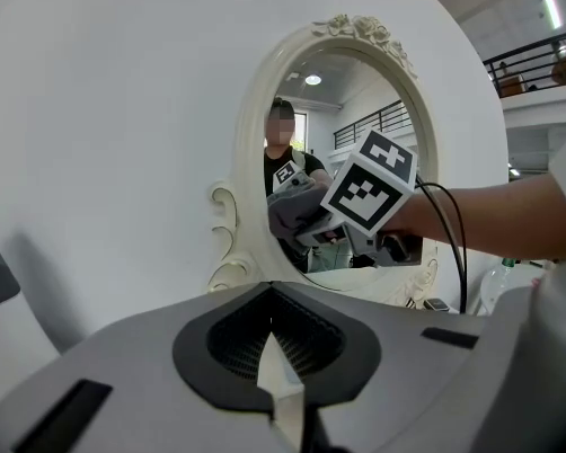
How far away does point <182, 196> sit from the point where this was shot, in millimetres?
Roughly 240mm
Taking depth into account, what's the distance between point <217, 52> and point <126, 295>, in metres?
Roughly 0.496m
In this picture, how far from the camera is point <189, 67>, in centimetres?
Roughly 18.1cm
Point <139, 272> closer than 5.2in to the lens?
No
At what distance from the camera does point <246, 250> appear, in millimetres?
Roughly 283mm
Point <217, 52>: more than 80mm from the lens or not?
Yes
